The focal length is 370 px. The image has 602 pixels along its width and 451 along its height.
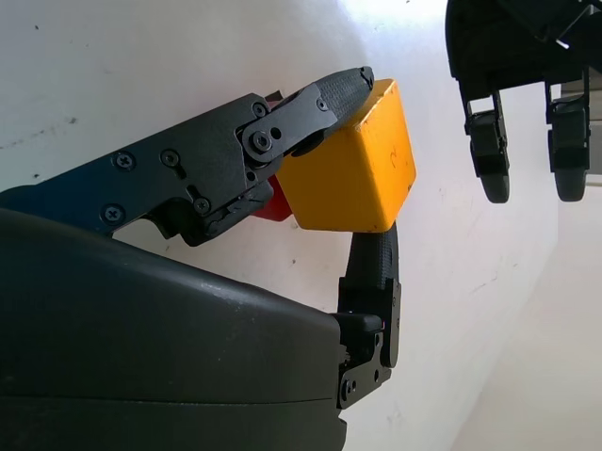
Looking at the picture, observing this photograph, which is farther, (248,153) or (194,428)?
(248,153)

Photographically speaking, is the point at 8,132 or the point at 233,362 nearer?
the point at 233,362

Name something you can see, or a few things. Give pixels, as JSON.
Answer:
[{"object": "yellow block", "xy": [351, 166]}]

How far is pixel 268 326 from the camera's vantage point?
7.6cm

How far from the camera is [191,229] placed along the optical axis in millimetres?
86

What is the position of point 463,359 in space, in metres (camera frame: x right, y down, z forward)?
(0.241, 0.199, 0.542)

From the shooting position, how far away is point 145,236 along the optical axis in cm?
18.9

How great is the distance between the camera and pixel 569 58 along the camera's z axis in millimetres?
223

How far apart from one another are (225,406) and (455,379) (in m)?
0.56

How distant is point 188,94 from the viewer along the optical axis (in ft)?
0.64

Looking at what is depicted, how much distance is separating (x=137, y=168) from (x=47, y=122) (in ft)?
0.37

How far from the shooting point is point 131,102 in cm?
17.5

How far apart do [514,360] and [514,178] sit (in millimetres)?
367

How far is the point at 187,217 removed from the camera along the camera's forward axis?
0.273 ft

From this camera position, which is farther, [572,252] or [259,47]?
[572,252]

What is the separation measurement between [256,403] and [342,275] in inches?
9.55

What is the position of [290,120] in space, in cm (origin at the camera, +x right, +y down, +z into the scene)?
(-0.3, -2.7, 9.6)

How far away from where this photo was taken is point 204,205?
3.25 inches
